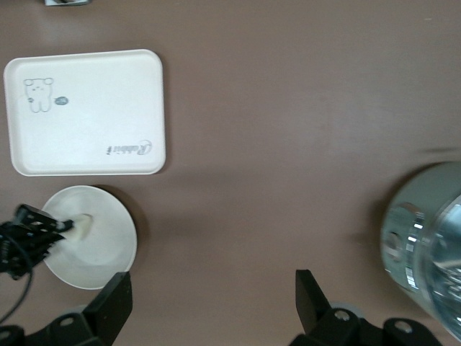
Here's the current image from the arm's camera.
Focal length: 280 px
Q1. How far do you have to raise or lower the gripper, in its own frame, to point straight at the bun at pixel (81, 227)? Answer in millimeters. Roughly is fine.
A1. Move the gripper 75 millimeters down.

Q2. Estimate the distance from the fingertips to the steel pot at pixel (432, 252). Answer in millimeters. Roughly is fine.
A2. 328 millimeters from the fingertips.

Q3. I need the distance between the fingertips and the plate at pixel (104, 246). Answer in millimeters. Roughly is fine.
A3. Roughly 446 millimeters.

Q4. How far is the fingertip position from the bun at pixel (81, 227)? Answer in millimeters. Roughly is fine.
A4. 428 millimeters from the fingertips.

